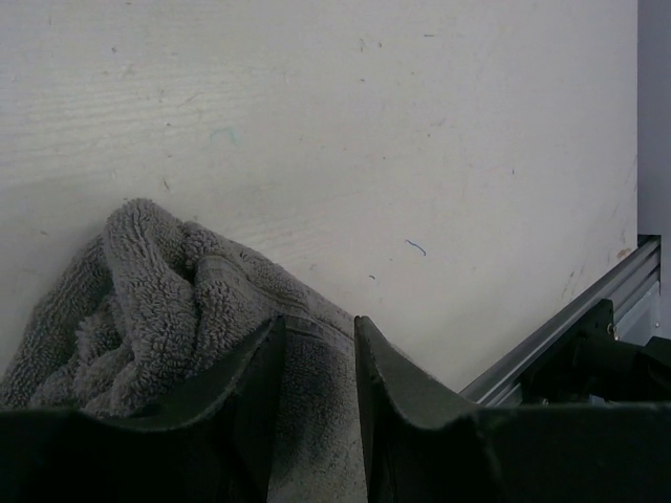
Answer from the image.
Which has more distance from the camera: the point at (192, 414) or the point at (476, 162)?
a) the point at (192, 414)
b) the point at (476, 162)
b) the point at (476, 162)
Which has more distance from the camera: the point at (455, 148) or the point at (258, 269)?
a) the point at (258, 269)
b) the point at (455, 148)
b) the point at (455, 148)
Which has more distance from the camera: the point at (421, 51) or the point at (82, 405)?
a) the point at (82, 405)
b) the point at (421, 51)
b) the point at (421, 51)
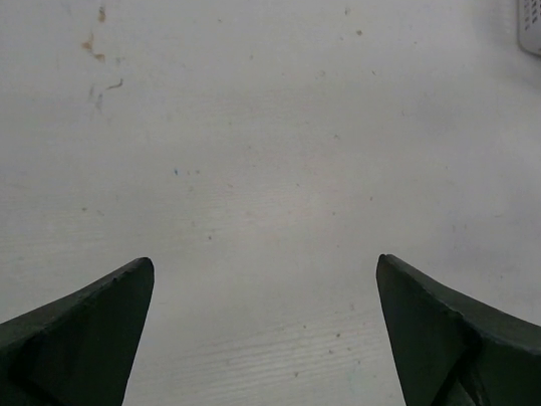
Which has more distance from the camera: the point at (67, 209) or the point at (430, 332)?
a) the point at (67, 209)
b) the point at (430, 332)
a) the point at (67, 209)
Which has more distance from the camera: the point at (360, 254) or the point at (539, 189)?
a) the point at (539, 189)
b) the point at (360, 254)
a) the point at (539, 189)
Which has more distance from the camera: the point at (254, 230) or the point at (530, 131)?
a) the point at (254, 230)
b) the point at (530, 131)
b) the point at (530, 131)
